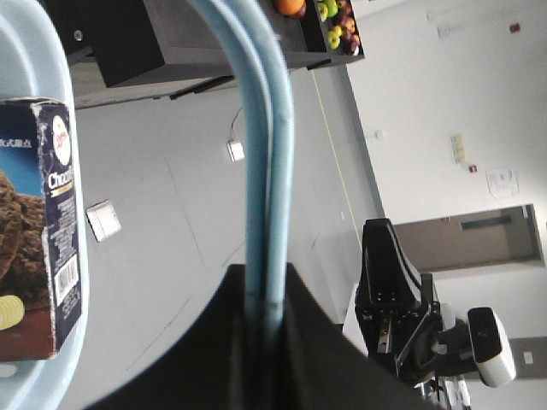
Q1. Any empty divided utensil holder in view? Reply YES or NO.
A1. NO

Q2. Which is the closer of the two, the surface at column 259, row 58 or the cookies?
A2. surface at column 259, row 58

